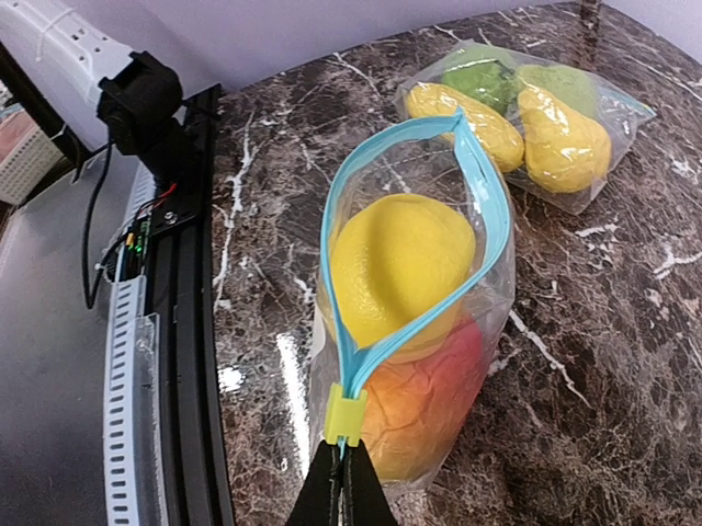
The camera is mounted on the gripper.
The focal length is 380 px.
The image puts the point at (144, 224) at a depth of 38.6 cm.
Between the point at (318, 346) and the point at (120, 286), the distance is 23.9 cm.
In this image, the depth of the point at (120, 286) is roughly 35.0 cm.
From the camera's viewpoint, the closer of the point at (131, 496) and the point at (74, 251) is the point at (131, 496).
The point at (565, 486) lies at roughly 16.8 cm from the camera.
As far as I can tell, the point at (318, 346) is 25.9 cm from the camera.
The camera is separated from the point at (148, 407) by 26.7 cm.
